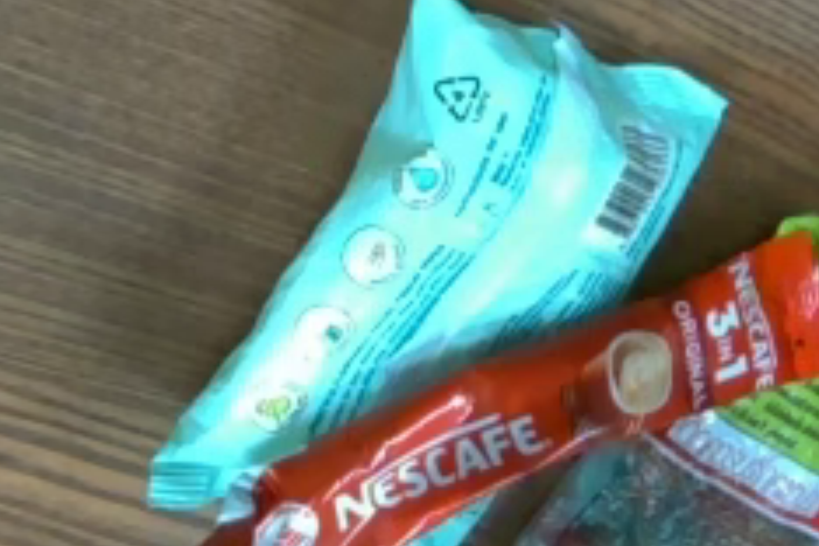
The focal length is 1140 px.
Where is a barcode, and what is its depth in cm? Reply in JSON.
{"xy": [638, 187], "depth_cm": 23.9}
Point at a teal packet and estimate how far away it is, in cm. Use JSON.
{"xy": [484, 239], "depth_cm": 22.9}
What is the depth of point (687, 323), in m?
0.246
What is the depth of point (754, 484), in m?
0.275
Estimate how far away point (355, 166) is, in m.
0.253
